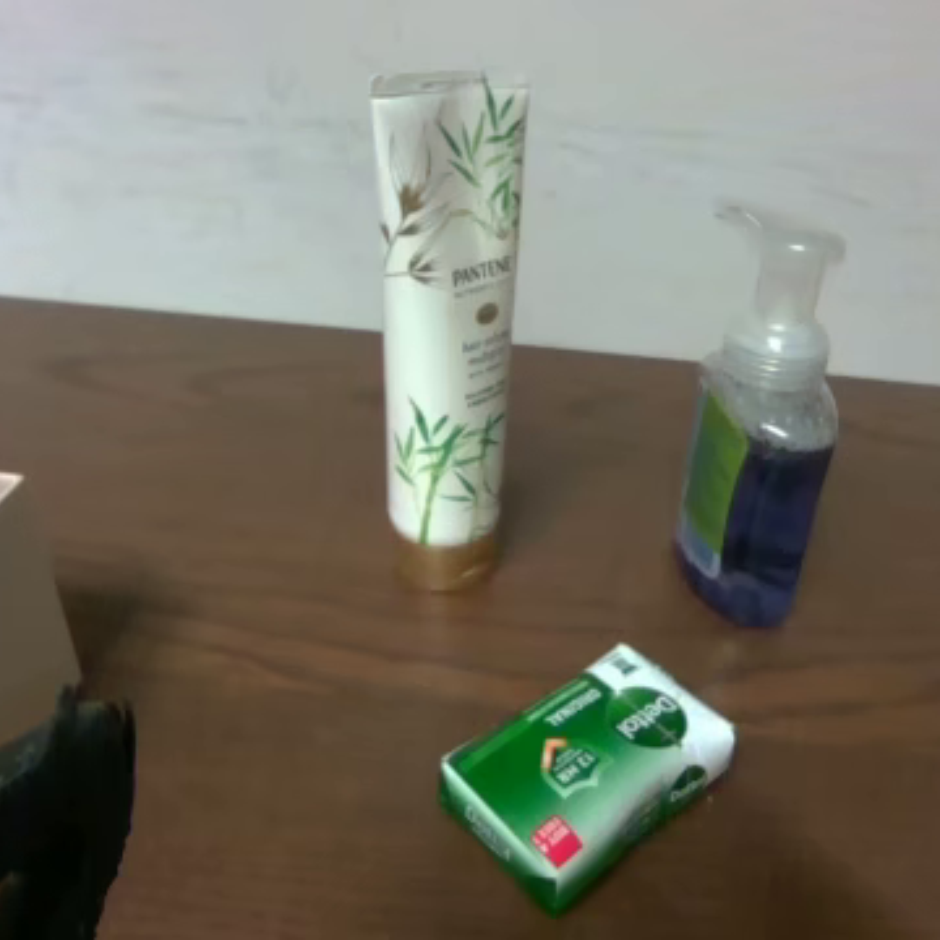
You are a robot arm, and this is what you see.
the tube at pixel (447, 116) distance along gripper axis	244 mm
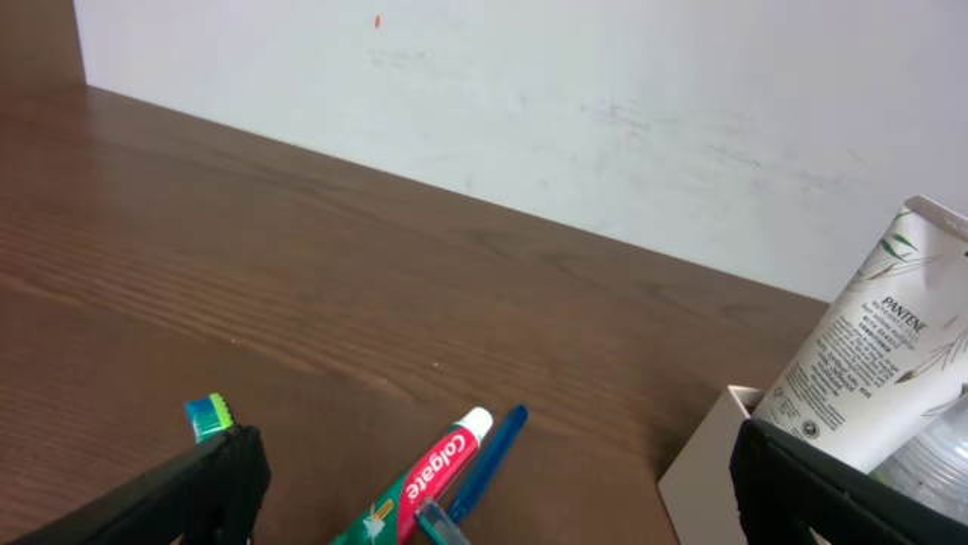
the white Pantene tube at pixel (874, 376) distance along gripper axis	93 mm
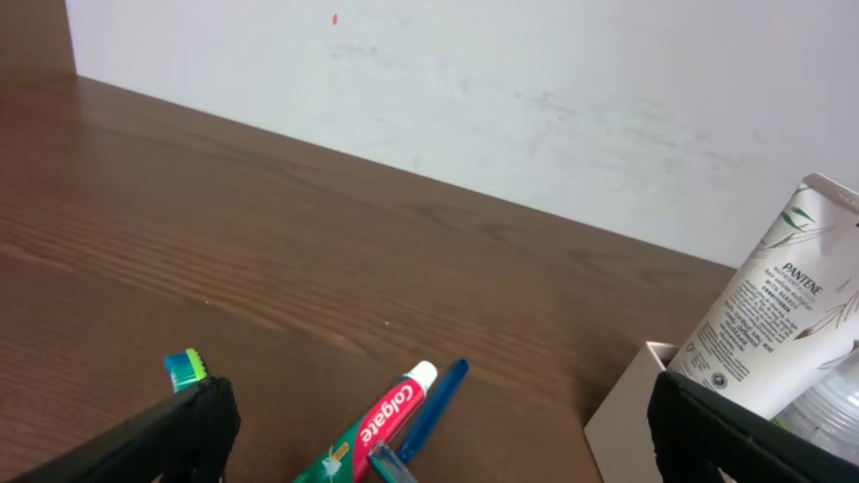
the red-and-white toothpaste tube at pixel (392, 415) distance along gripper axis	121 mm
